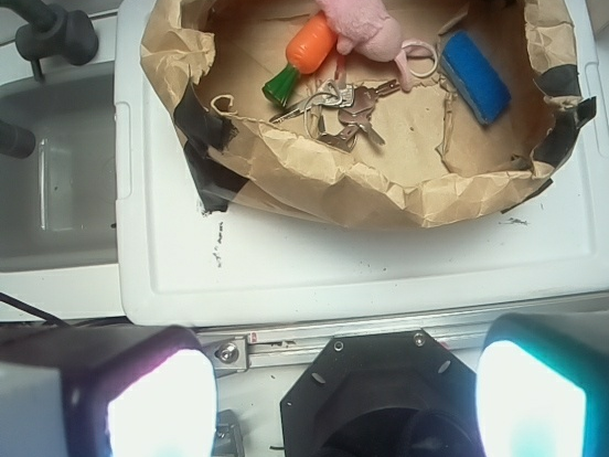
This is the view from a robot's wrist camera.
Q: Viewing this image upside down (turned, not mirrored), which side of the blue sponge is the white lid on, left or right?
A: right
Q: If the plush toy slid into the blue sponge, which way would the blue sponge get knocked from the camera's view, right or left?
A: right
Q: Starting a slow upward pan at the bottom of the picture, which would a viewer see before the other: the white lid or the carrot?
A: the white lid
